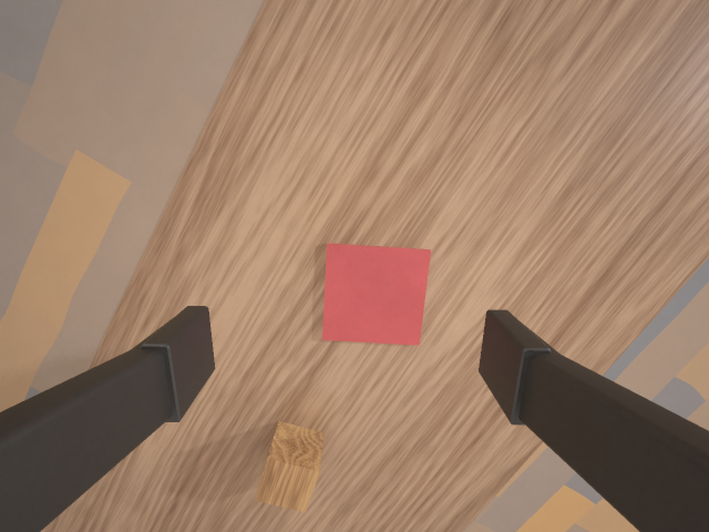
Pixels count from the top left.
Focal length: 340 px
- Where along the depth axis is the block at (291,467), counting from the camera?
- 20.3 cm
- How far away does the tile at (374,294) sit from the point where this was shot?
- 20.7 cm
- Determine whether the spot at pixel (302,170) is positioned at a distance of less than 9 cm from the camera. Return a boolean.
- false
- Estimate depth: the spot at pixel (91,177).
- 19.3 cm
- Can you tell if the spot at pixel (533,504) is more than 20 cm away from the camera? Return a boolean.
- true
